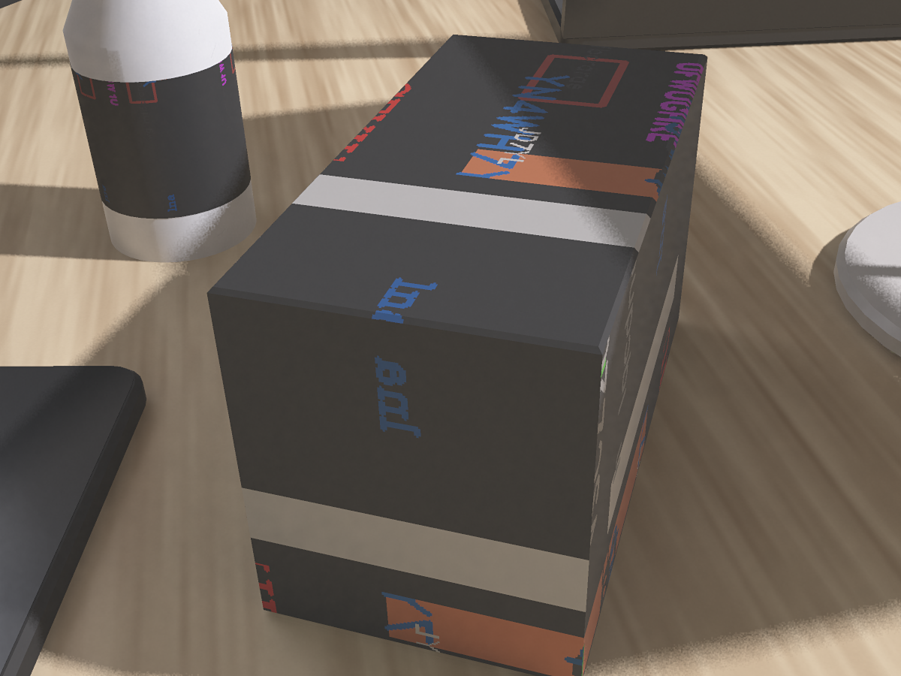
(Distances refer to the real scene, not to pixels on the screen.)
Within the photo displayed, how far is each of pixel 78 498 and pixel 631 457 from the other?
0.117m

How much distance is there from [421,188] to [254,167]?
0.199 metres

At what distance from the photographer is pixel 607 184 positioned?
197mm

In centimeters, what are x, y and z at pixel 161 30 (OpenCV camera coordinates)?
(-7.8, -8.3, 29.2)

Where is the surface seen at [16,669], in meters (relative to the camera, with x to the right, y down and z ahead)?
(-0.078, 0.060, 0.193)

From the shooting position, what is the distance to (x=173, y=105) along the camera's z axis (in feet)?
0.990

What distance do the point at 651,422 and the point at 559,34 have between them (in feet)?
0.869

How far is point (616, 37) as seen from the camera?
466mm

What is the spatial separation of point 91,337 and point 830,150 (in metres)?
0.258

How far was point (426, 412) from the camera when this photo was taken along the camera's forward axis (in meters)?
0.170

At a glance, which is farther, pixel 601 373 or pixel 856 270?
pixel 856 270

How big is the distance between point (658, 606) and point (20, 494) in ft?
0.444

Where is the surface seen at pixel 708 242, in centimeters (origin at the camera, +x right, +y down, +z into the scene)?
(7.9, -2.9, 32.9)

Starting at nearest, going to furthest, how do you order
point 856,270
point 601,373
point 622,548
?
point 601,373, point 622,548, point 856,270

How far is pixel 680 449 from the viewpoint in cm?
24.9

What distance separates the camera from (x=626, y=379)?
189 millimetres

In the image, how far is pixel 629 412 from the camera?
204 millimetres

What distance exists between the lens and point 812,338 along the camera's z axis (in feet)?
0.937

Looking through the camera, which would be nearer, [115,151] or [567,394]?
[567,394]

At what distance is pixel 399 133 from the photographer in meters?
0.219

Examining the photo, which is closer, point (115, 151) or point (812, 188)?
point (115, 151)

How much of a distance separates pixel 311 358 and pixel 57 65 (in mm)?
362

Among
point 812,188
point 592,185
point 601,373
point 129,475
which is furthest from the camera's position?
point 812,188
